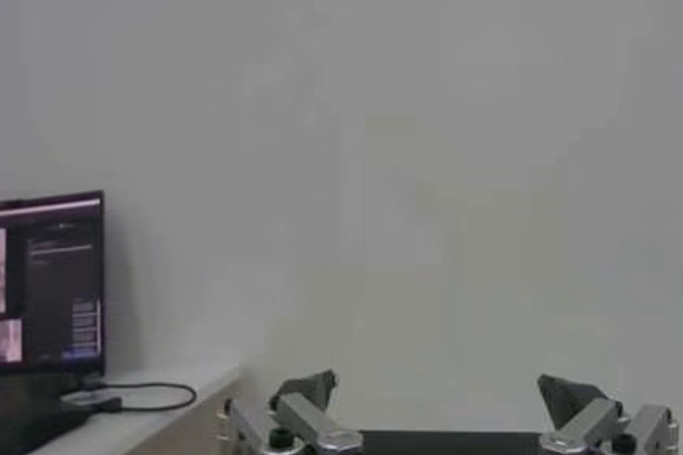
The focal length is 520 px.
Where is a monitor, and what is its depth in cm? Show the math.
Location: (7, 258)
Edge pixels: (3, 203), (9, 373)
Size in the image = sqrt((9 - 3)^2 + (373 - 203)^2) = 170 px
Physical size ≈ 23.9 cm
Depth = focal length * physical size / size in the image = 520 * 23.9 / 170 = 73.1 cm
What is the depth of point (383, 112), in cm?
69.7
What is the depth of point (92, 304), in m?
0.699
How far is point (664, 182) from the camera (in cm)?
65.2
